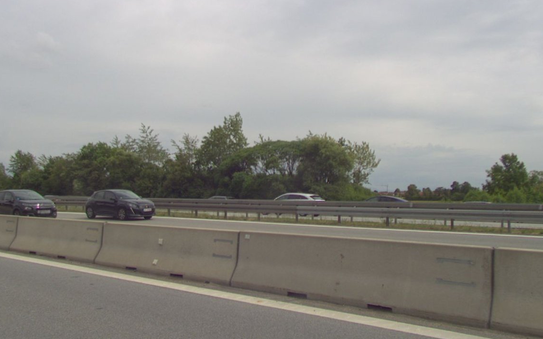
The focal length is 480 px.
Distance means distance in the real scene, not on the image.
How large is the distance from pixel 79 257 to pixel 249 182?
144ft

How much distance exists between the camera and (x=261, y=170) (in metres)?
58.9

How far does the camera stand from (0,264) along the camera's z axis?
8901 millimetres

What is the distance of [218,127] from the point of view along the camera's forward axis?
64628 millimetres

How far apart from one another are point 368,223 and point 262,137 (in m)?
45.9

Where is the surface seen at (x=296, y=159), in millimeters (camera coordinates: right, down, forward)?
(2650, -1055, 52674)

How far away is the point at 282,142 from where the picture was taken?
58.4 m

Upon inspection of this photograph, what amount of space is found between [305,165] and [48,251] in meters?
42.9

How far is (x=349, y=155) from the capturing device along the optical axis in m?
55.0

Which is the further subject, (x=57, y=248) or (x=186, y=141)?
(x=186, y=141)

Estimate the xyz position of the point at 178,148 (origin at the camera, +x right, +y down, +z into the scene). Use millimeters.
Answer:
(-14613, -3168, 73760)

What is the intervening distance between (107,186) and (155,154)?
9.10 meters

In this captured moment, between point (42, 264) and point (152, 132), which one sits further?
point (152, 132)

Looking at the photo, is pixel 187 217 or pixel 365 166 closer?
pixel 187 217

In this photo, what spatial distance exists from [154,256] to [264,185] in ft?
143

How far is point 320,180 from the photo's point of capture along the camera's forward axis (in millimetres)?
51380

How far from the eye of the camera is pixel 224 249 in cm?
741

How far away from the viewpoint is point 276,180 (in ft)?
169

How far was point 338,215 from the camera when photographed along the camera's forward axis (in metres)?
19.4

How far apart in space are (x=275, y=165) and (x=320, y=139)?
835 centimetres

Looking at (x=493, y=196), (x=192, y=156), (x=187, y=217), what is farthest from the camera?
(x=493, y=196)

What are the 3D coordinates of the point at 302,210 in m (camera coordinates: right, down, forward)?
(1.31, 1.71, 20.43)

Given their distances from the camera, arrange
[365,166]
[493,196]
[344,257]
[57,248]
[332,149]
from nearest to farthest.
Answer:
[344,257] < [57,248] < [332,149] < [365,166] < [493,196]
